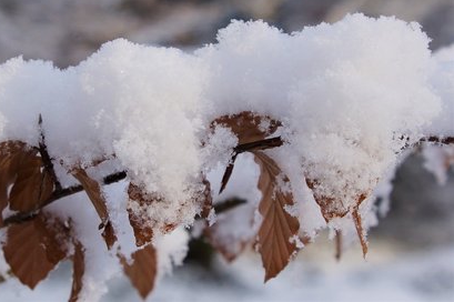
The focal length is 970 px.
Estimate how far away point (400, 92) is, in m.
0.40
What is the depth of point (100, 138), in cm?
40.7
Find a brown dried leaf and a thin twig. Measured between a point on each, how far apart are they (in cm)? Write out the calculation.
Brown dried leaf: pixel (274, 219), depth: about 44.0 cm
Thin twig: pixel (49, 201), depth: about 44.6 cm
Offset in the image plane: about 10.3 cm
Depth offset = 44.6 - 44.0 = 0.6 cm
Total distance = sqrt(offset in the image plane^2 + depth offset^2) = sqrt(10.3^2 + 0.6^2) = 10.3 cm
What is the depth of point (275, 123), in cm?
40.8
